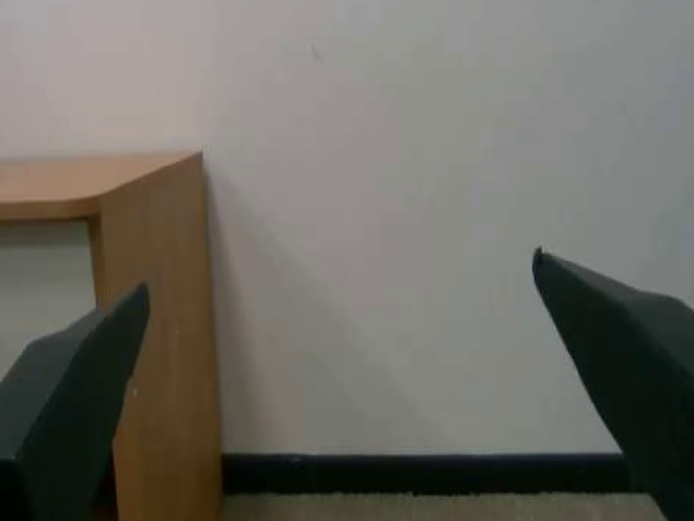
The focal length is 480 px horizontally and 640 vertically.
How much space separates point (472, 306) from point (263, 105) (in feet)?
1.298

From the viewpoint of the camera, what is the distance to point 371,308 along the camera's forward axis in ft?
2.505

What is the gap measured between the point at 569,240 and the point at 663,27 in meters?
0.252

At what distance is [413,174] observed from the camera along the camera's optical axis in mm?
724

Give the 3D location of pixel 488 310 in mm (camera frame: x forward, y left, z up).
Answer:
(768, -219, -58)

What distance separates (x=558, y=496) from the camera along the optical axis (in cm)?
82.1

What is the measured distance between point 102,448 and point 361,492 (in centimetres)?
77.3

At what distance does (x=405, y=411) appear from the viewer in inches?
31.50

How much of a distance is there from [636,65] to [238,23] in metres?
0.571

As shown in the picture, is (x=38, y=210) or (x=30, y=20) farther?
(x=30, y=20)

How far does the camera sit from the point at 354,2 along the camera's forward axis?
0.676m

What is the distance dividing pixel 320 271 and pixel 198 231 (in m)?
0.193

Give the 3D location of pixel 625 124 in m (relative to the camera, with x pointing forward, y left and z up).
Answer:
(0.717, -0.402, 0.148)

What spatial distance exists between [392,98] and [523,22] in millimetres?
199

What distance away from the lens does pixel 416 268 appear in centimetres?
75.3

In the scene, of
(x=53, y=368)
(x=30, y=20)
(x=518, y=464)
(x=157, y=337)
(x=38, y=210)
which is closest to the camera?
(x=53, y=368)

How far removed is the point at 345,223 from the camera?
28.98 inches

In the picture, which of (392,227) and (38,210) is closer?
(38,210)

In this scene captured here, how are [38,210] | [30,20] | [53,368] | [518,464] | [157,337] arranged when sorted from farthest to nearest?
1. [518,464]
2. [30,20]
3. [157,337]
4. [38,210]
5. [53,368]

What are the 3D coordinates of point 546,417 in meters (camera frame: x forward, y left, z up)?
(0.806, -0.320, -0.189)

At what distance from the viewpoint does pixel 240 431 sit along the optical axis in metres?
0.802

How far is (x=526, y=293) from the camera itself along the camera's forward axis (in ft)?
2.506

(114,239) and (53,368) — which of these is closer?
(53,368)
